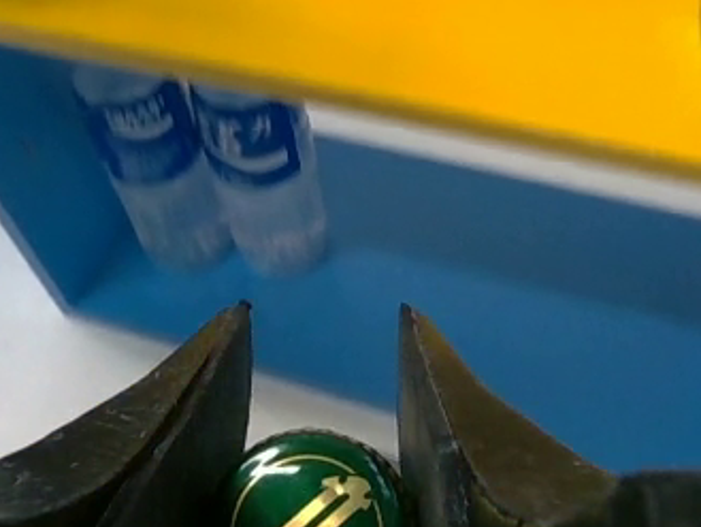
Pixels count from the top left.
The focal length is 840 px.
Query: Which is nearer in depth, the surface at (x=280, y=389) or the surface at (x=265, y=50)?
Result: the surface at (x=265, y=50)
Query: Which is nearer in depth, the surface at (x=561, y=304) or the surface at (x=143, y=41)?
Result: the surface at (x=143, y=41)
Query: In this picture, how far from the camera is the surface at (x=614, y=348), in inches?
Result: 20.6 in
